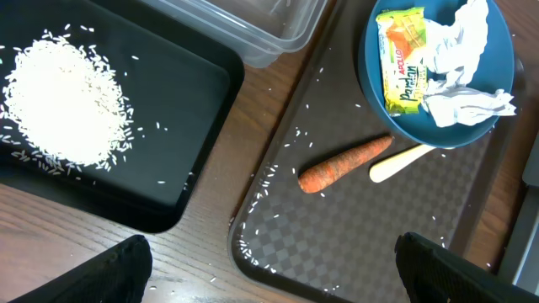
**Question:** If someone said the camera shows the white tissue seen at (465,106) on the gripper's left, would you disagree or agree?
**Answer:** Disagree

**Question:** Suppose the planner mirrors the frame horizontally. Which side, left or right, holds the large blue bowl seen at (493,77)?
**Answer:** Left

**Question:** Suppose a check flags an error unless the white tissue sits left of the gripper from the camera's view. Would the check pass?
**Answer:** No

